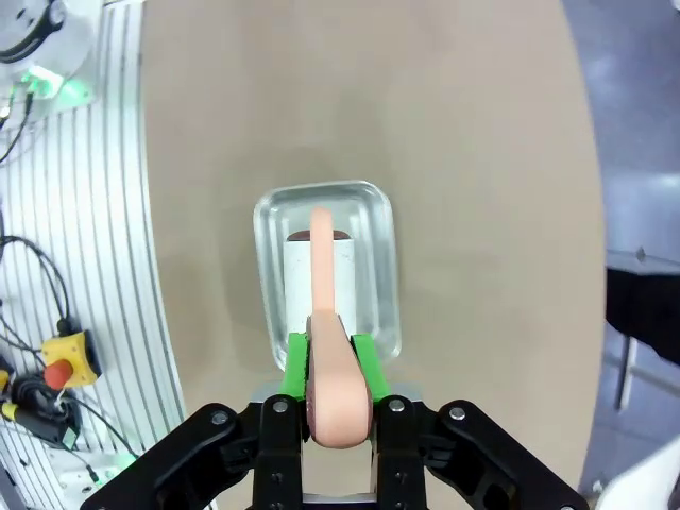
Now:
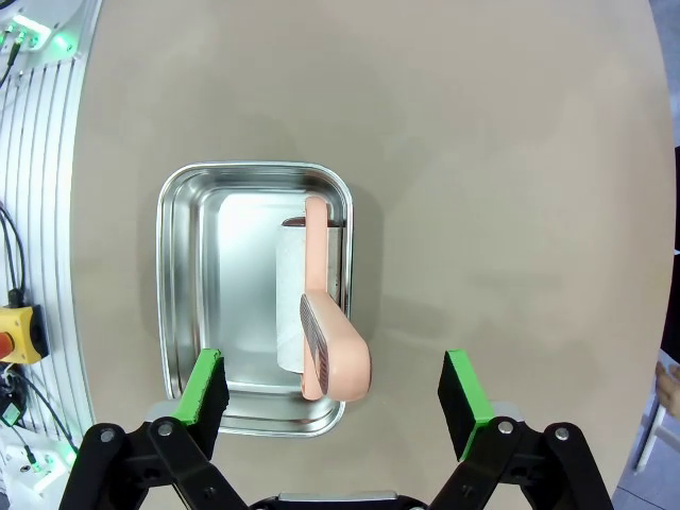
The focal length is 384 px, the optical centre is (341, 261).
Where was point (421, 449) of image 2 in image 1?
[444, 372]
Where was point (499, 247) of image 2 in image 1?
[475, 220]
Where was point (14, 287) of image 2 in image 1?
[61, 317]
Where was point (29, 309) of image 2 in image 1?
[81, 335]
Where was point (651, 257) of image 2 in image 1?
[584, 213]
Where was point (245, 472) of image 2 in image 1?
hidden
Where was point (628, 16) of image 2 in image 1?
[552, 35]
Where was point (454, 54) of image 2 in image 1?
[429, 90]
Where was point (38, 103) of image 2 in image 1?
[60, 147]
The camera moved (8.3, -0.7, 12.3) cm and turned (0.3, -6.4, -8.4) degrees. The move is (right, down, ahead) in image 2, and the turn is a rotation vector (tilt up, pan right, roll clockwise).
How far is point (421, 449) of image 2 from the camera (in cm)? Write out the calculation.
Match in image 1: (444, 372)
Lens distortion: too large to triangulate
Depth ~ 30.8 cm
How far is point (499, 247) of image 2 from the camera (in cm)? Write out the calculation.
Match in image 1: (475, 220)
Lens distortion: too large to triangulate
Depth ~ 29.1 cm
